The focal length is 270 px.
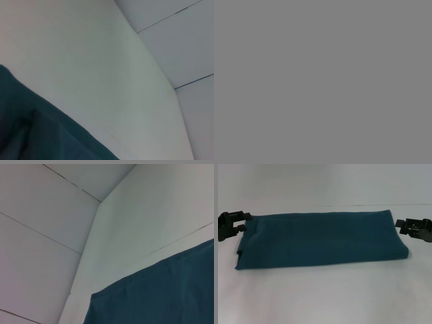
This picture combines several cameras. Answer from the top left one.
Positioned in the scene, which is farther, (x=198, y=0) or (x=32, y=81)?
(x=198, y=0)

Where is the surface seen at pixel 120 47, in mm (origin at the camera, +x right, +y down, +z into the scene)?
(37, -90, 771)

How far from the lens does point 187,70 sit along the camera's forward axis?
3.866 feet

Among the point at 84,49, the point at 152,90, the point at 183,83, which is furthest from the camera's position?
the point at 183,83

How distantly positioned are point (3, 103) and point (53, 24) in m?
0.218

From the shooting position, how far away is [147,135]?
68.7 cm

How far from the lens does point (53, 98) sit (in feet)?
1.254

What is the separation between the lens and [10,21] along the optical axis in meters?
0.365

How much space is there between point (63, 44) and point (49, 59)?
0.072m

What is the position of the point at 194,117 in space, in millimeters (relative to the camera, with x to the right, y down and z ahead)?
(356, 153, 1149)

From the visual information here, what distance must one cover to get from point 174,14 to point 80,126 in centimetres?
68.3

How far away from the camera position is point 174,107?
3.619 feet

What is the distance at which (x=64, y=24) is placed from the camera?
0.513 m

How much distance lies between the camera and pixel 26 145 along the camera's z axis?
27.1 cm

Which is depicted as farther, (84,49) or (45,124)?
(84,49)

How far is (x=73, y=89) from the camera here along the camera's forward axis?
44.4 cm

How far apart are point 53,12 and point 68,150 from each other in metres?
0.252

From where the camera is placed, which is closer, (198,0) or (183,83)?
(198,0)

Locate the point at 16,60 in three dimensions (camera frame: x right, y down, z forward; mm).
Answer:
(-115, -24, 344)

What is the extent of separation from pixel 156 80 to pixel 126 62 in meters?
0.288

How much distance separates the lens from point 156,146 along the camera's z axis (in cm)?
71.1

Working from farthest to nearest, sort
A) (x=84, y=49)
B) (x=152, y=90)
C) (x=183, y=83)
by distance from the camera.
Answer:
(x=183, y=83), (x=152, y=90), (x=84, y=49)

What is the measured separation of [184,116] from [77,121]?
849 millimetres
